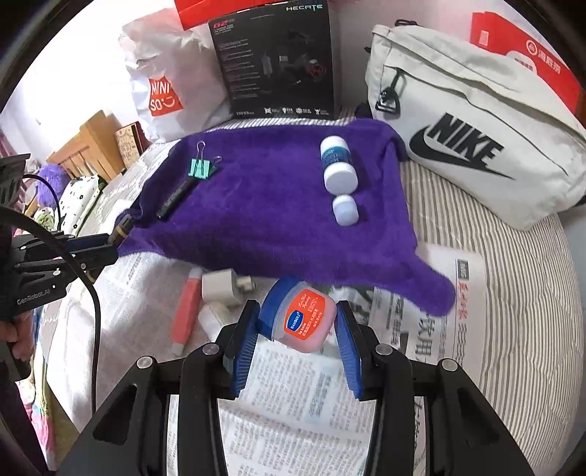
Operator: How far is point (385, 359) from me, looking through this camera in centimetres? Round it.
Robot: 7
Operator: Estimate how far from the lens point (217, 126) is. (Unit: centimetres) Round it.
Robot: 40
Operator: Order point (225, 393) and point (228, 63) by distance to the camera: which is closest?
Robot: point (225, 393)
Operator: How far away from the viewer does point (279, 142) sit in centimetres? Round it.
Robot: 30
Operator: If you stretched a string from point (225, 393) straight to point (326, 68), how long would it be in centimetres? Round it.
Robot: 40
Operator: Work out how far point (259, 122) is from the camera's viewpoint. (Unit: centimetres) Round it.
Robot: 39
Operator: Range to point (326, 68) in centimetres? Round it.
Robot: 27
